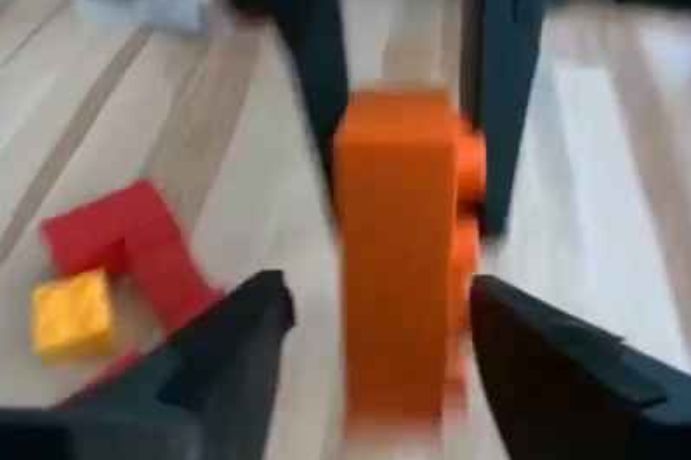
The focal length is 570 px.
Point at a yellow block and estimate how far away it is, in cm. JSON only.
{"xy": [73, 320], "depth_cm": 25.3}
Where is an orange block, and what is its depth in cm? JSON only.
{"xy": [410, 153], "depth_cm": 8.8}
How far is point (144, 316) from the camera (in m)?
0.28
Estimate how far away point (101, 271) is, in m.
0.28
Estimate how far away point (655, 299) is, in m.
0.30
